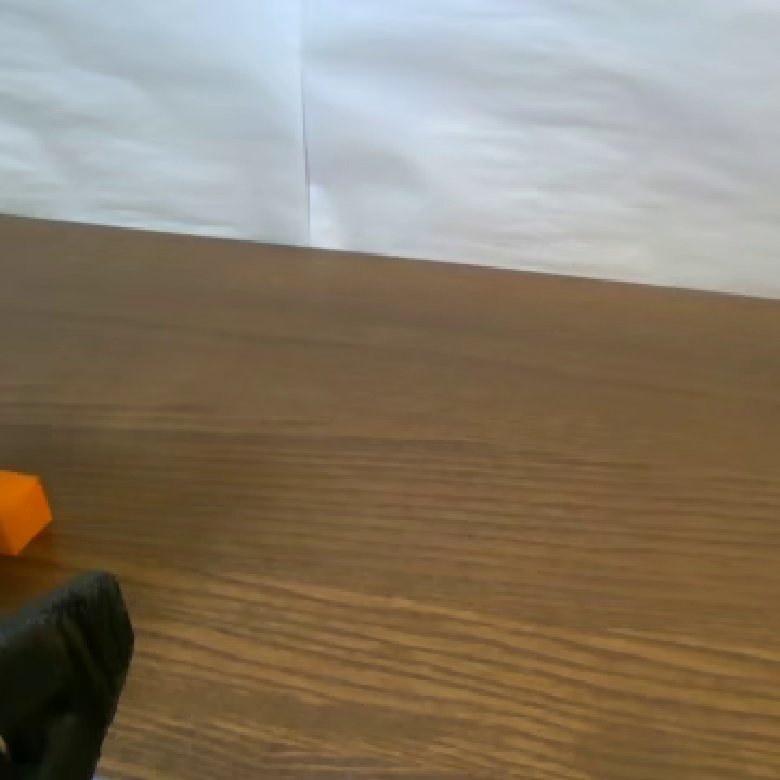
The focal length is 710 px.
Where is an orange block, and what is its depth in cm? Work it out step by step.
Pixel: (7, 516)
Opposite edges: (0, 551), (13, 474)
Span in the image = sqrt((13 - 0)^2 + (551 - 474)^2) = 78 px
Real span ≈ 3.5 cm
Depth = focal length * real span / span in the image = 710 * 3.5 / 78 = 31.9 cm
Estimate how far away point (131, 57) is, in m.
0.572
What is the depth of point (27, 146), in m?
0.628
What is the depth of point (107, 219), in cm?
65.8
